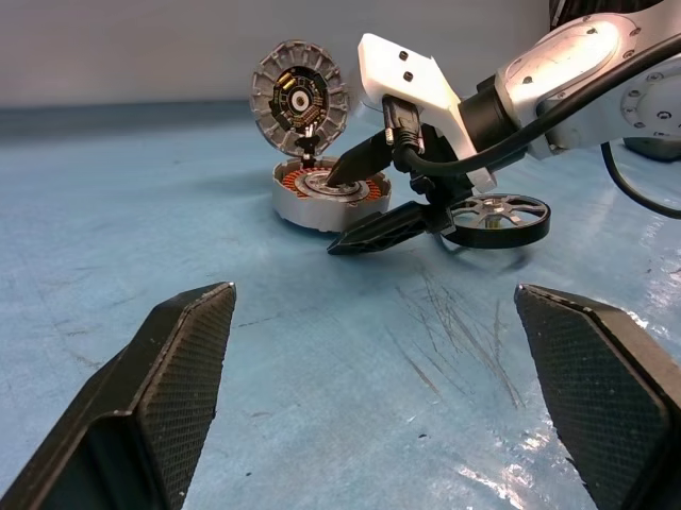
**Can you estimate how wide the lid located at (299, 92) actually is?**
approx. 3.5 in

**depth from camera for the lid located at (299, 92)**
approx. 13.8 in

